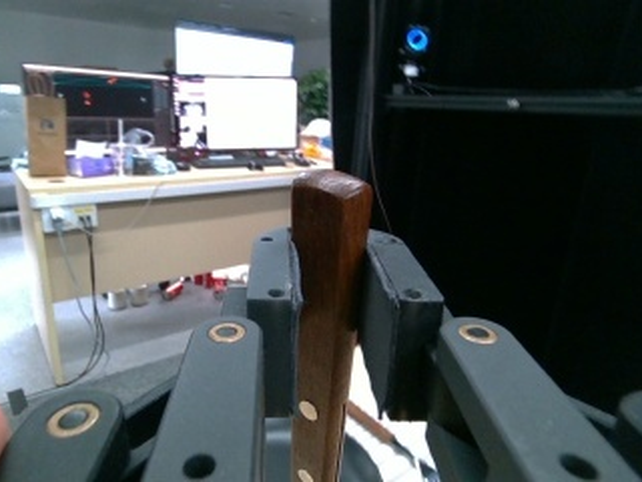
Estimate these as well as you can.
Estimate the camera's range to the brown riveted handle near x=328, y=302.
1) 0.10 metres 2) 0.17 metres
1

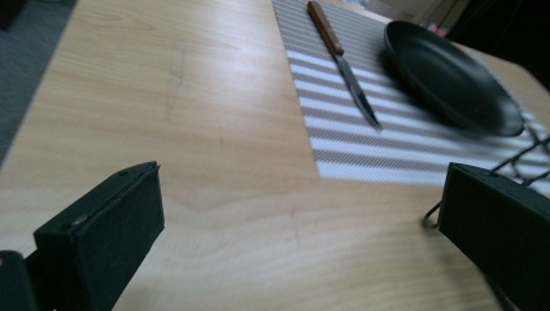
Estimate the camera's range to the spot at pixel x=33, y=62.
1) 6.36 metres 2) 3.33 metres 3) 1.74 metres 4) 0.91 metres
4

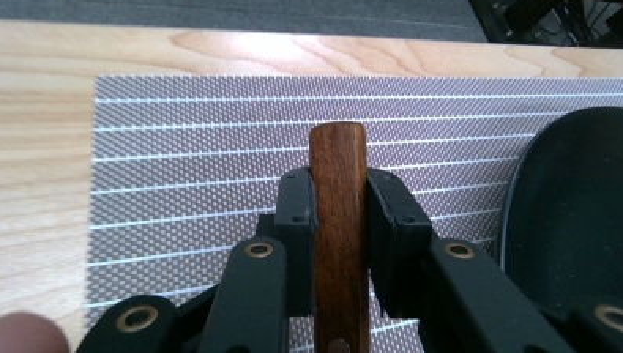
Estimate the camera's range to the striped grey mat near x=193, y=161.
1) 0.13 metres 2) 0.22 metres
1

